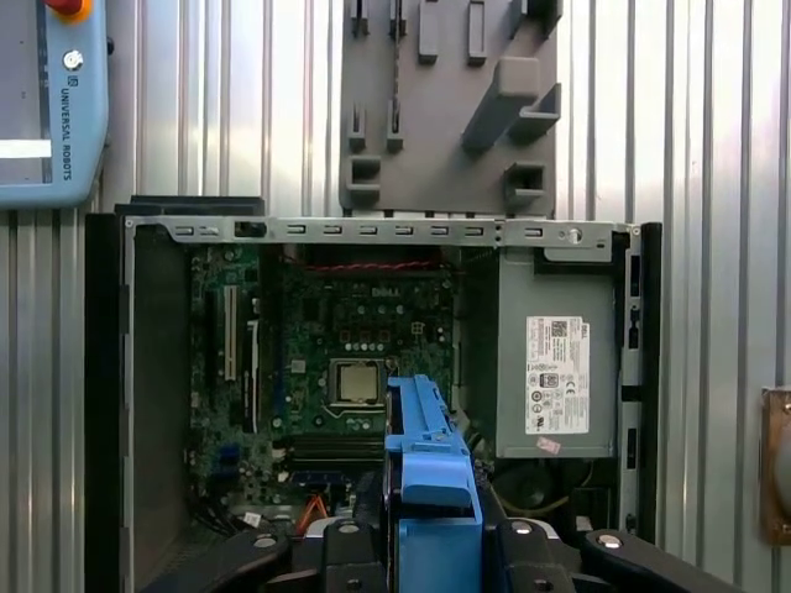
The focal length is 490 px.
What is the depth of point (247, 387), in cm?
38.3
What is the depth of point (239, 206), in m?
0.33
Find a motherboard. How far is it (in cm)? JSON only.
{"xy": [298, 346], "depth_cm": 45.6}
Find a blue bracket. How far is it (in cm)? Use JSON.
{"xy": [440, 544], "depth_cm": 12.0}
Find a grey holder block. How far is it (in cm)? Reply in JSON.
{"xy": [512, 92], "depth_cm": 33.1}
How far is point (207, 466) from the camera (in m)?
0.45
